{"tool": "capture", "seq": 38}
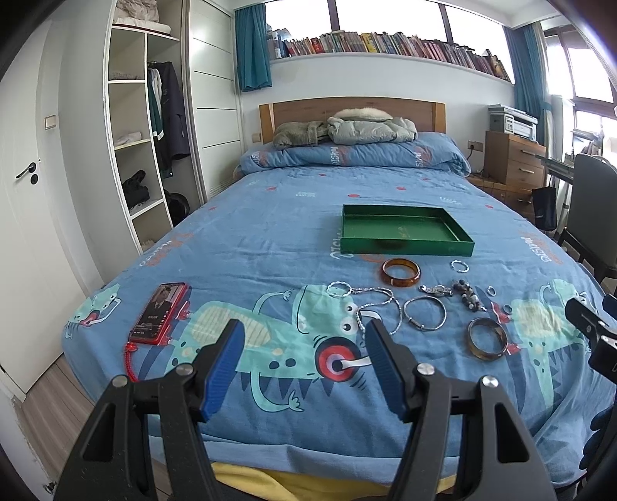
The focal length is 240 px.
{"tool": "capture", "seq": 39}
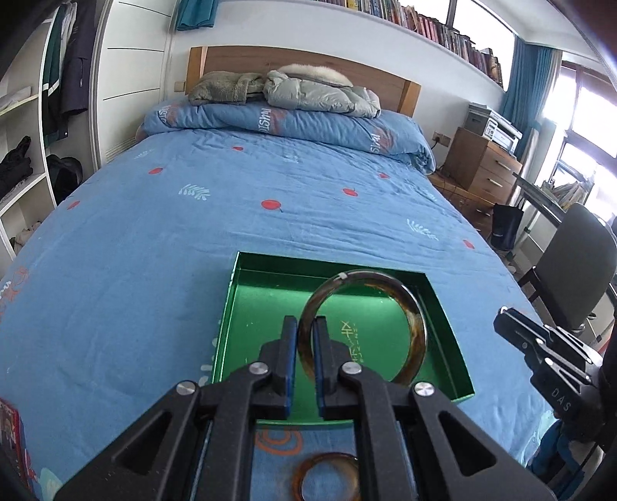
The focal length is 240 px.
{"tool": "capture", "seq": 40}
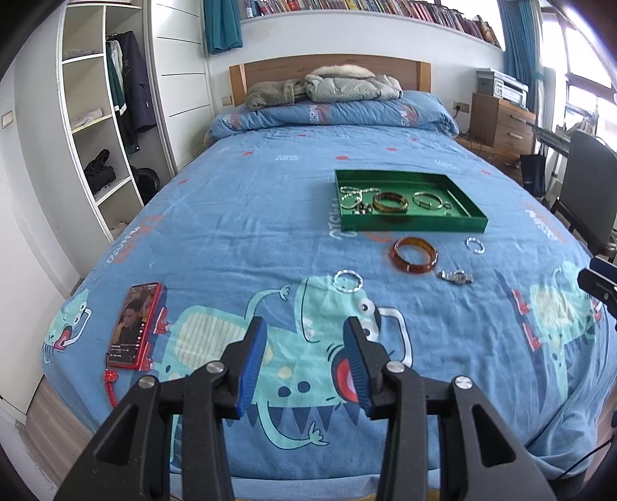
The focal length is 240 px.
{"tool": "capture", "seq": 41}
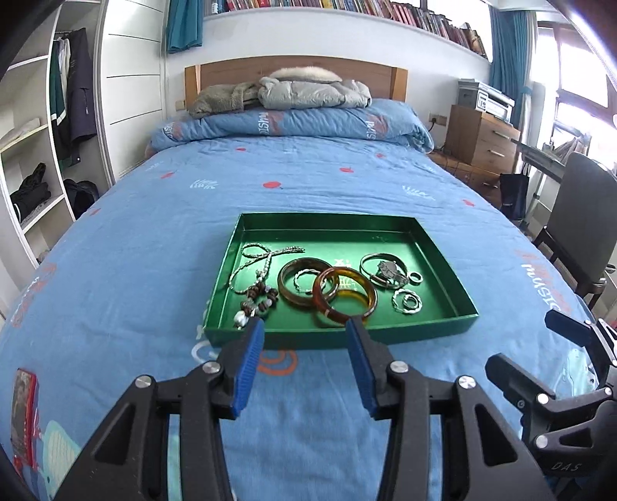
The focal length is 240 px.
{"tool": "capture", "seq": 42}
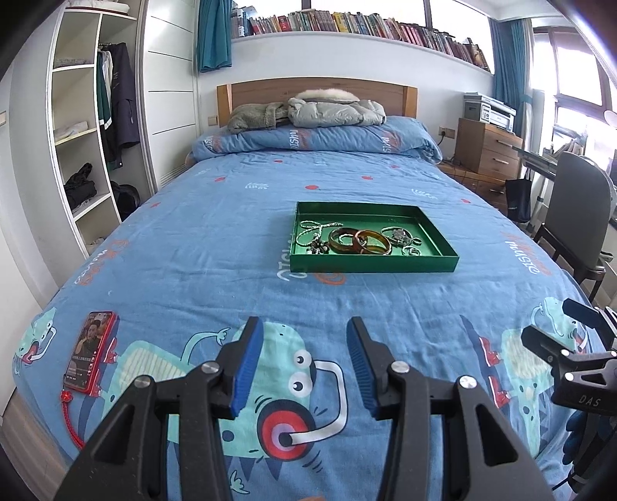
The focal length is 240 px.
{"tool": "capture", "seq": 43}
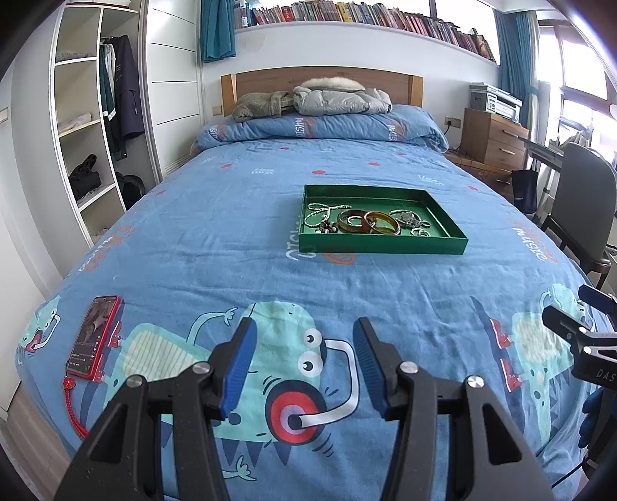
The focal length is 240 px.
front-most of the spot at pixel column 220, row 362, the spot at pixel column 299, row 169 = the spot at pixel column 220, row 362
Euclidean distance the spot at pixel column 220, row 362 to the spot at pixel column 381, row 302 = 25.5 centimetres
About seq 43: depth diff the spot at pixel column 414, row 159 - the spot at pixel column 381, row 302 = 62.3 centimetres
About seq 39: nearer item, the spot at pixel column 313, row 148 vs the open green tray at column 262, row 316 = the open green tray at column 262, row 316
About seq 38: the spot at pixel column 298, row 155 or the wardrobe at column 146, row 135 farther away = the spot at pixel column 298, row 155
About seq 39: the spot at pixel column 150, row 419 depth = 4.3 centimetres
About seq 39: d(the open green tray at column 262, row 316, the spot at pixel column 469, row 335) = 33.5 centimetres
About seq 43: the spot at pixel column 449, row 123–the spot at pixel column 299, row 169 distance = 170.4 centimetres
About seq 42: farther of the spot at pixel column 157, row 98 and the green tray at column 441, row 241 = the spot at pixel column 157, row 98
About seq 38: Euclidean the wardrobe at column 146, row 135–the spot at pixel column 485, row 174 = 250.4 centimetres
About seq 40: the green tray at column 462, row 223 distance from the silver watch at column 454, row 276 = 13.2 centimetres
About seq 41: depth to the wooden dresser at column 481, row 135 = 112.1 centimetres
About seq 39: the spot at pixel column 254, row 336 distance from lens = 25.9 centimetres
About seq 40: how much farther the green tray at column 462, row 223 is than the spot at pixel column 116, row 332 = 8.6 centimetres
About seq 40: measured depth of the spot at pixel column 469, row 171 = 64.9 centimetres
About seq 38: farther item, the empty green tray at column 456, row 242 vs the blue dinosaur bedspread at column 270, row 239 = the blue dinosaur bedspread
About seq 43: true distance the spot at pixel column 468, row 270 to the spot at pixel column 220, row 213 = 51.1 centimetres
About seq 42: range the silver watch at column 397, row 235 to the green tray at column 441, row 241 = 9.3 centimetres
